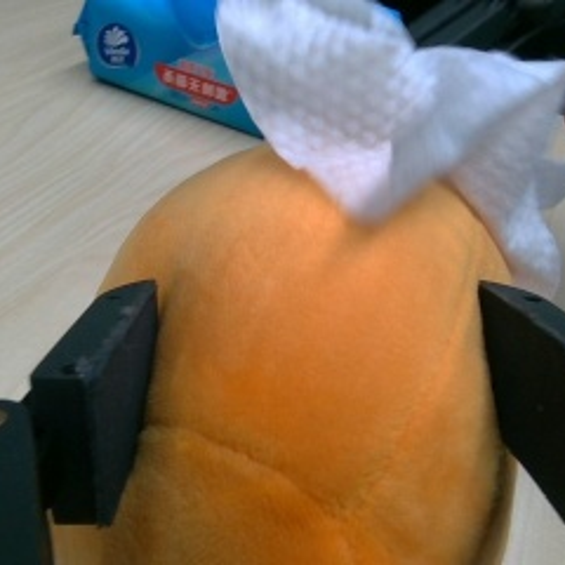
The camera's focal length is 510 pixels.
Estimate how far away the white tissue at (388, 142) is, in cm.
10.8
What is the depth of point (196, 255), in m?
0.09
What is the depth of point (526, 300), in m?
0.09
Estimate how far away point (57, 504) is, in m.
0.07
